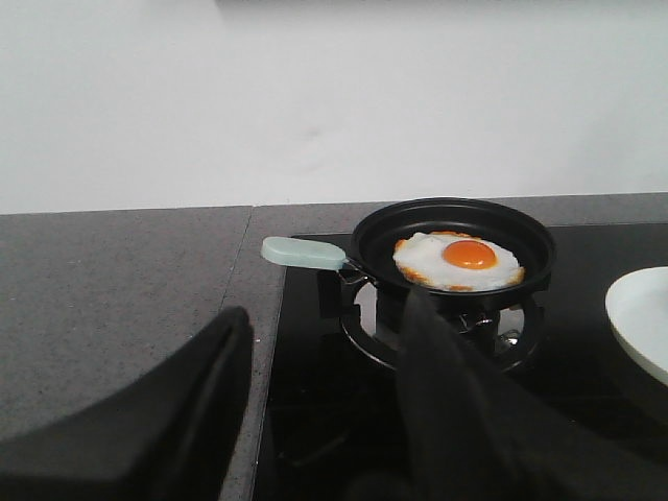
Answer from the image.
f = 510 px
> Which way along the image's horizontal axis does the pale green handle need to go to meet the white plate located at <637, 300>? Select left or right.
A) right
B) left
A) right
> When the fried egg is moved to the white plate located at <637, 300>, does it go right or left in the photo?
A) right
B) left
A) right
